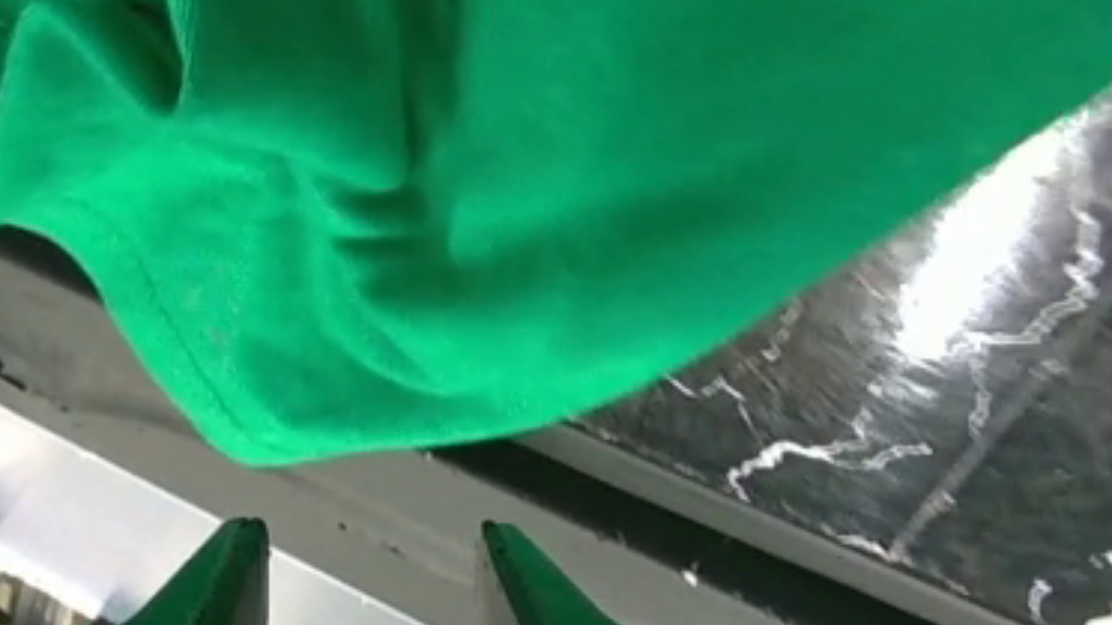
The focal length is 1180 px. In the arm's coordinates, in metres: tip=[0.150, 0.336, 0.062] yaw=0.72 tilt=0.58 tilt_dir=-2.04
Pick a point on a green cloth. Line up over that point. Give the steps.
Green cloth: at (551, 22)
Spot straight below the gripper: (490, 358)
Offset right in the picture ≈ 0.000 m
Offset up in the picture ≈ 0.060 m
Picture right, in the arm's axes = (cos(yaw), sin(yaw)) = (cos(0.72), sin(0.72)) = (0.752, 0.659)
Picture up, in the arm's axes = (-sin(yaw), cos(yaw)) = (-0.659, 0.752)
Move = offset right × picture right + offset up × picture up = 0.000 × (0.752, 0.659) + 0.060 × (-0.659, 0.752) = (-0.040, 0.045) m
Goal = tip + move = (0.150, 0.336) + (-0.040, 0.045) = (0.110, 0.381) m
Distance to move = √((-0.040)² + 0.045²) = 0.060 m
Lined up before moving (within 0.02 m)? 0.060 ≥ 0.02, so no
